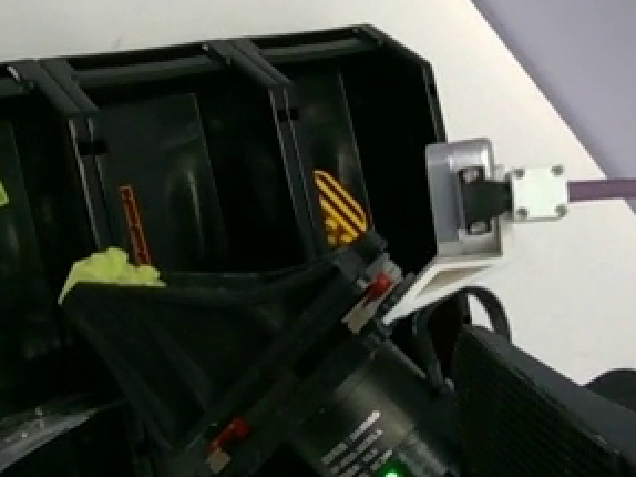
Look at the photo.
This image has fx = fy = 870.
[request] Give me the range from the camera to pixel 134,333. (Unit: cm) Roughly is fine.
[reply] 33 centimeters
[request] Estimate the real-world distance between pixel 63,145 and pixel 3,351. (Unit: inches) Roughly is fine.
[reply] 5 inches
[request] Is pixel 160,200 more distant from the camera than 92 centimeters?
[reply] nope
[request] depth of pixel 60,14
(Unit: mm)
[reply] 488 millimeters
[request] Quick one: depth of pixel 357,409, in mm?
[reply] 313 millimeters
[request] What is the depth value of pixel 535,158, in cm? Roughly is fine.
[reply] 74 centimeters
